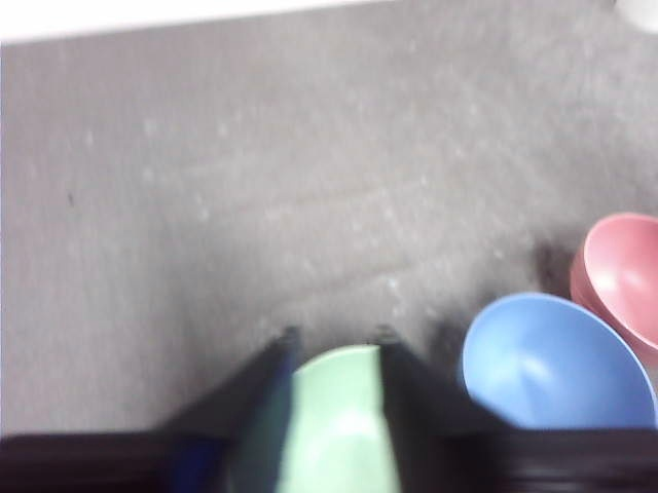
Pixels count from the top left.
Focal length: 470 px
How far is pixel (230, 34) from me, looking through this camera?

Pixel (230, 34) sits about 695 millimetres away.

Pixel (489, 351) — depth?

Close to 408 millimetres.

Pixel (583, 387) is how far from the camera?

Estimated at 391 millimetres.

